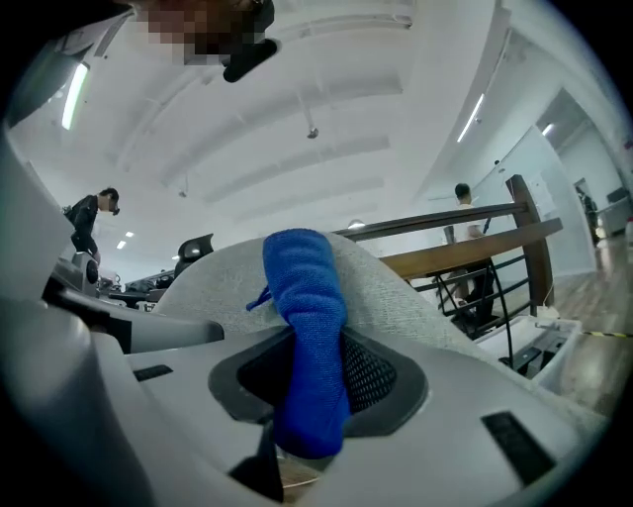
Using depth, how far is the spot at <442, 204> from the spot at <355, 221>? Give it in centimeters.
236.5 centimeters
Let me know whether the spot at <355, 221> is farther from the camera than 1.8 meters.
yes
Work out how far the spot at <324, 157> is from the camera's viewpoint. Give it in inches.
129.1 inches
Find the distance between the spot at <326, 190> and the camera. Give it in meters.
4.424 meters
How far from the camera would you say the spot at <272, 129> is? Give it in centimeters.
232.8 centimeters
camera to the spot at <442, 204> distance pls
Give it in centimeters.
301.5 centimeters
